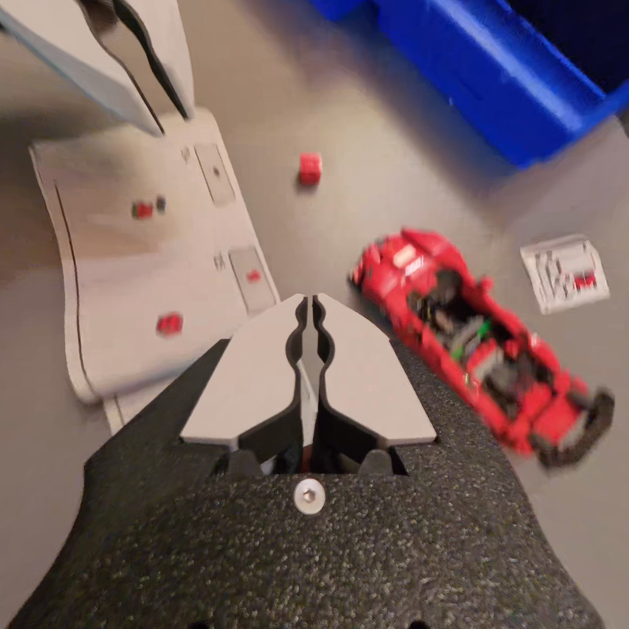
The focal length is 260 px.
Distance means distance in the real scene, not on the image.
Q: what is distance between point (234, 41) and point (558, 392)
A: 0.367 m
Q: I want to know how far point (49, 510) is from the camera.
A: 0.156 m
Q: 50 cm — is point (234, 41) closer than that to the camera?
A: yes
